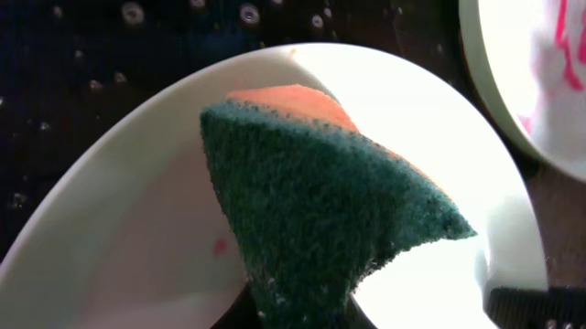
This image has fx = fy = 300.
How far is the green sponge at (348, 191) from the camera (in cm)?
6.6
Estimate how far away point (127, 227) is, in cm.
8.7
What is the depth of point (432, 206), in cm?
6.0
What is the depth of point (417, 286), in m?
0.124
